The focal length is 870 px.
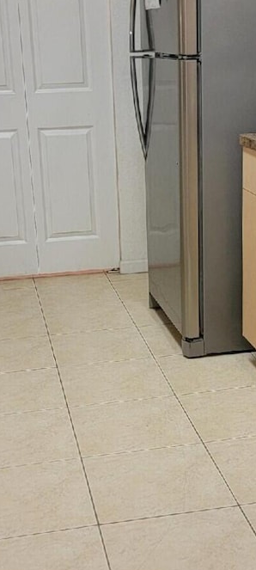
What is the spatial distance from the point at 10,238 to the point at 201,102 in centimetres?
179

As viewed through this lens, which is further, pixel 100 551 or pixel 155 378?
pixel 155 378

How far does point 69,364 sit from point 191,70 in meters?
1.19

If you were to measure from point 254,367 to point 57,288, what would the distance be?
1.47 m

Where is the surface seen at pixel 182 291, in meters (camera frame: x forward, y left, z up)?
(3.32, -0.21, -0.02)

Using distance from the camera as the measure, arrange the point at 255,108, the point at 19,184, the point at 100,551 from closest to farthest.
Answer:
the point at 100,551 < the point at 255,108 < the point at 19,184

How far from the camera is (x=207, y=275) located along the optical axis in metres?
3.28

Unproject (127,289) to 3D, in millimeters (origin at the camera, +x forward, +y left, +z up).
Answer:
(4389, 1, -22)

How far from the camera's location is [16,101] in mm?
4392

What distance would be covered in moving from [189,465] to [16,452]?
542mm

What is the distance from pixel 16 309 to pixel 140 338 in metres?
0.76

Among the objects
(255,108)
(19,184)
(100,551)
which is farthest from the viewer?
(19,184)

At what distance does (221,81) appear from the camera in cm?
308

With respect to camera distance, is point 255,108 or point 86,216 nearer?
point 255,108

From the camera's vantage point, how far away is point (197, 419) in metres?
2.84

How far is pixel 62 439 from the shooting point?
275 cm

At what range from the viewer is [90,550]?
2148mm

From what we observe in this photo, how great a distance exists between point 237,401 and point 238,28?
130 centimetres

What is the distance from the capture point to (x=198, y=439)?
8.84 feet

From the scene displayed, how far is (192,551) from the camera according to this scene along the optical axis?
2109 mm

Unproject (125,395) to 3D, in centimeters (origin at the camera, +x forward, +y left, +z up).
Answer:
(306, 1, -39)

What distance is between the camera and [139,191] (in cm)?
462

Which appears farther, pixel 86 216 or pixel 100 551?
pixel 86 216
